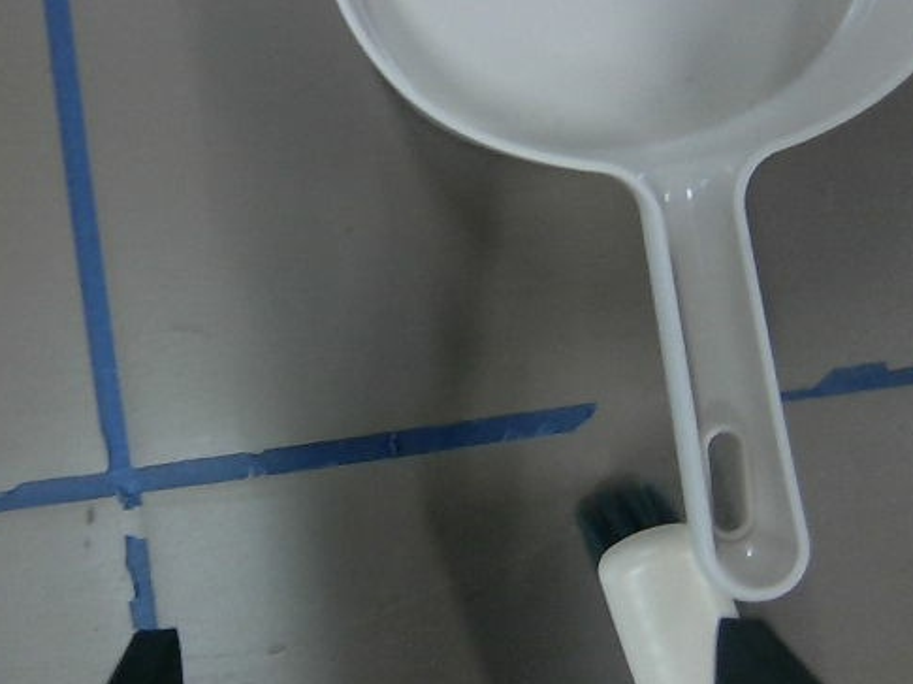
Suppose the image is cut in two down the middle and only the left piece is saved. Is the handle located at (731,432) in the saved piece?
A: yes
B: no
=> B
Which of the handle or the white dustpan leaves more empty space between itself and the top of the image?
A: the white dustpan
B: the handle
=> B
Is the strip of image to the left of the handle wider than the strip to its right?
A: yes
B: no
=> A
